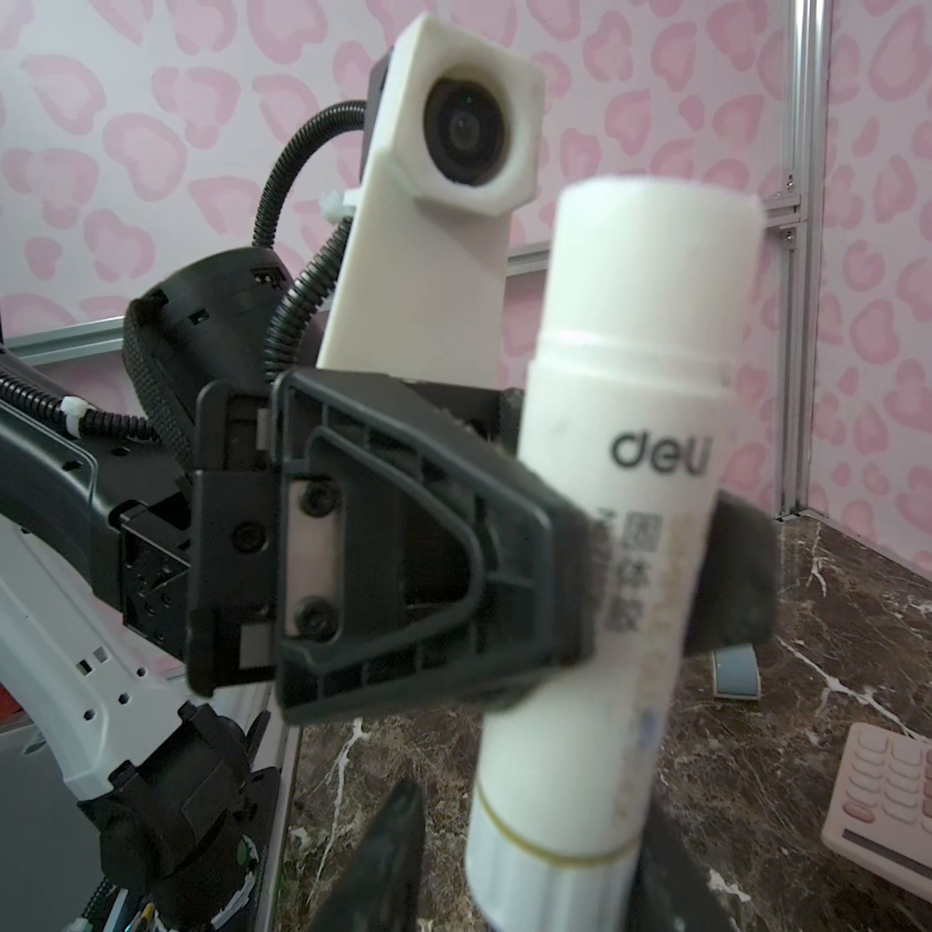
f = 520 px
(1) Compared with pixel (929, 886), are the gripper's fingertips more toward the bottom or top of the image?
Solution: top
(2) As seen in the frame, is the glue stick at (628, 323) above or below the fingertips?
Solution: above
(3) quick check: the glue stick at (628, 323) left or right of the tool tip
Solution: right
